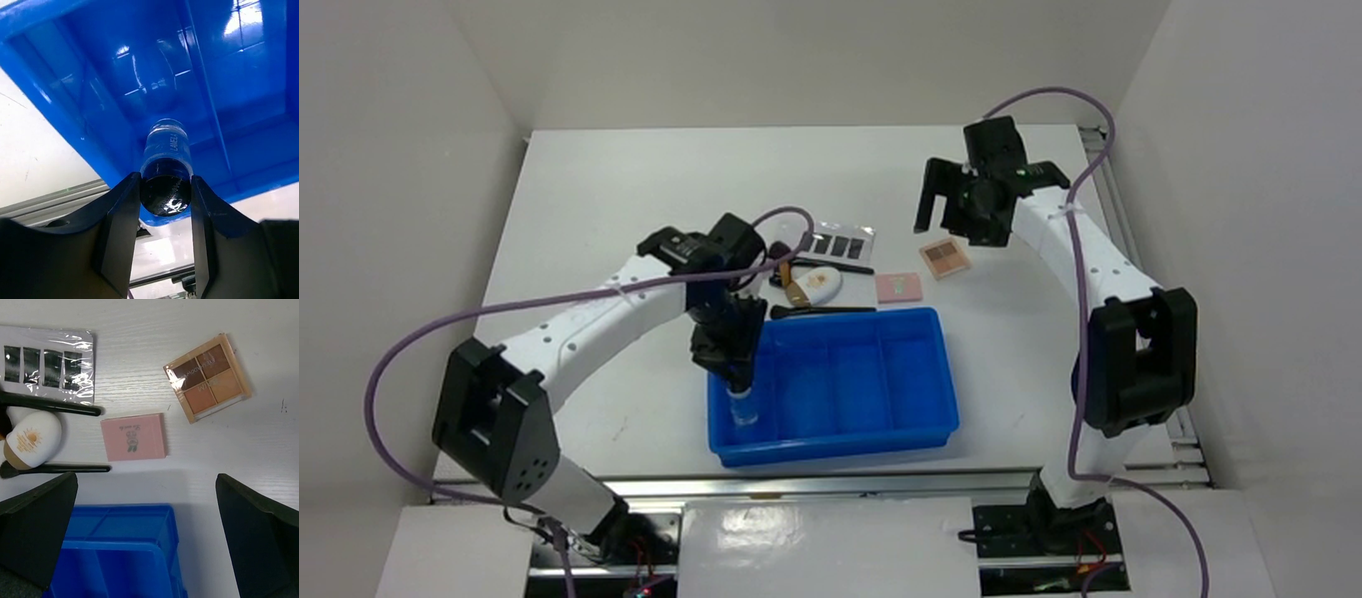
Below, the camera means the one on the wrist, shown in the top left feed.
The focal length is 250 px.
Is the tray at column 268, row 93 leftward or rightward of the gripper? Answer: For the tray at column 268, row 93, it's right.
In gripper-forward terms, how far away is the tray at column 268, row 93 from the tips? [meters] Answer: 0.119 m more.
